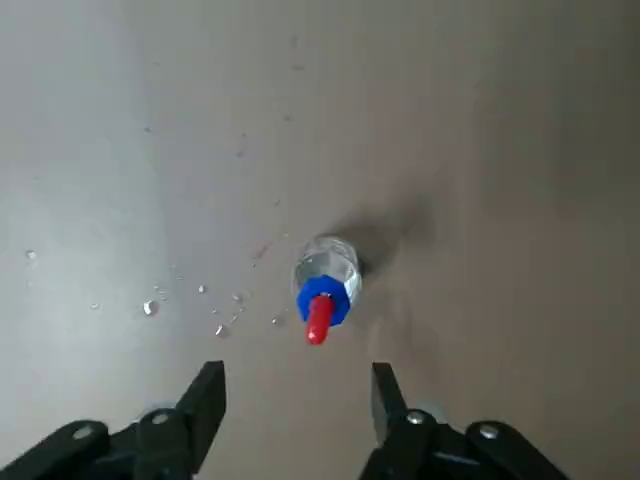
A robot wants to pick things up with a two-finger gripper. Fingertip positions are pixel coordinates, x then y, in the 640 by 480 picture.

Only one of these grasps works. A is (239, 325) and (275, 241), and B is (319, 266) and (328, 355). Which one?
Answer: B

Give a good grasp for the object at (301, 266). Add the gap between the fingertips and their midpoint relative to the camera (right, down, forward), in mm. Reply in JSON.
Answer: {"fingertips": [[277, 329], [362, 291]], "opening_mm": 62, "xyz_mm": [-1, 45, 253]}

